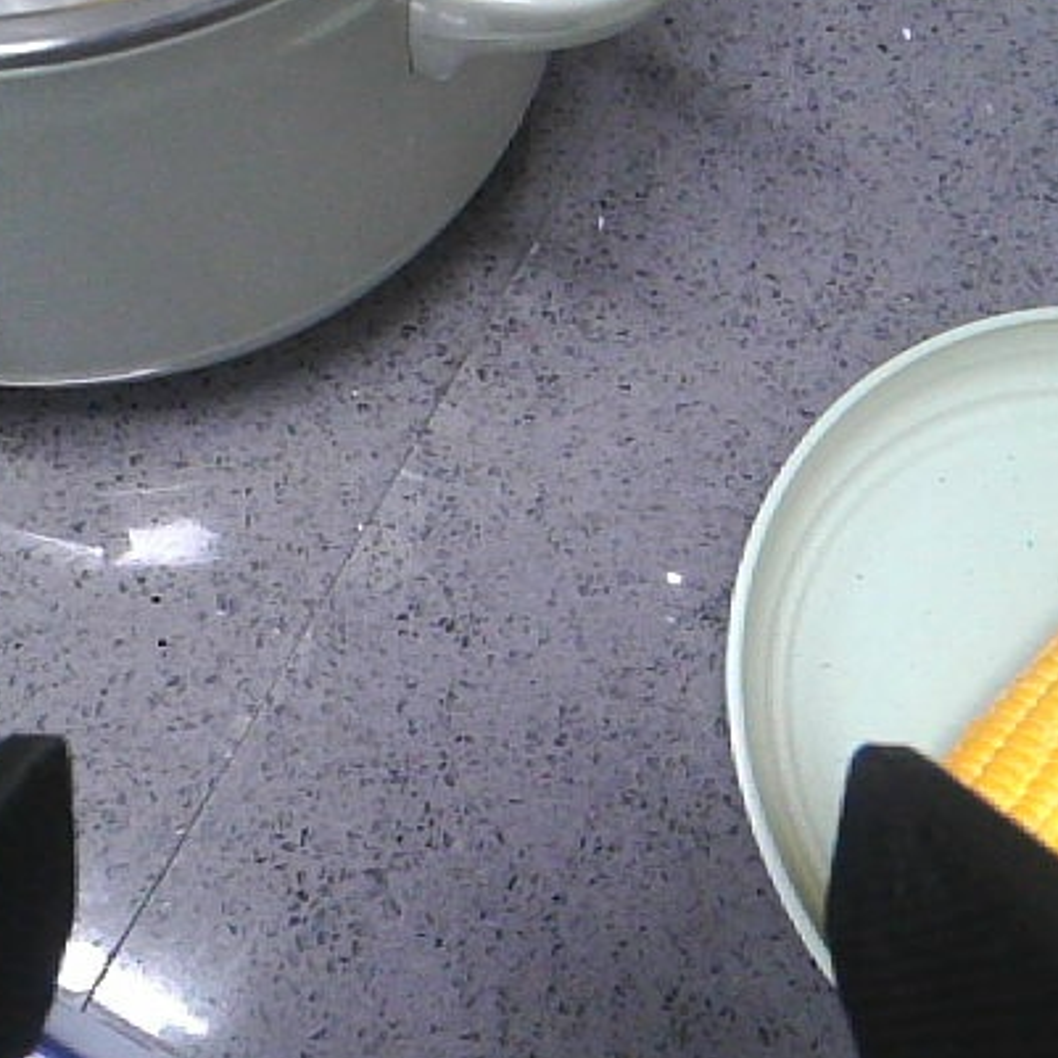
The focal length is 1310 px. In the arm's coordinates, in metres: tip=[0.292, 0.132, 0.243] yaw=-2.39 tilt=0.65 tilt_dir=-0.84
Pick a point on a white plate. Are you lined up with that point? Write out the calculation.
White plate: at (980, 484)
Spot straight below the gripper: (428, 872)
Error right in the picture ≈ 0.135 m
Error up in the picture ≈ 0.094 m
Picture right, in the arm's axes = (cos(yaw), sin(yaw)) = (cos(-2.39), sin(-2.39)) = (-0.731, -0.683)
Picture up, in the arm's axes = (-sin(yaw), cos(yaw)) = (0.683, -0.731)
Move = error right * picture right + error up * picture up = 0.135 * (-0.731, -0.683) + 0.094 * (0.683, -0.731) = (-0.034, -0.161) m
Goal = tip + move = (0.292, 0.132) + (-0.034, -0.161) = (0.258, -0.029) m
Distance to move = sqrt((-0.034)^2 + (-0.161)^2) = 0.165 m
Lined up (within 0.02 m)? 0.165 >= 0.02, so no
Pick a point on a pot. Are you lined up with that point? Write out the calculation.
Pot: at (130, 162)
Spot straight below the gripper: (428, 872)
Error right in the picture ≈ -0.055 m
Error up in the picture ≈ 0.114 m
Picture right, in the arm's axes = (cos(yaw), sin(yaw)) = (cos(-2.39), sin(-2.39)) = (-0.731, -0.683)
Picture up, in the arm's axes = (-sin(yaw), cos(yaw)) = (0.683, -0.731)
Move = error right * picture right + error up * picture up = -0.055 * (-0.731, -0.683) + 0.114 * (0.683, -0.731) = (0.118, -0.046) m
Goal = tip + move = (0.292, 0.132) + (0.118, -0.046) = (0.410, 0.086) m
Distance to move = sqrt(0.118^2 + (-0.046)^2) = 0.127 m
Lined up (within 0.02 m)? 0.127 >= 0.02, so no
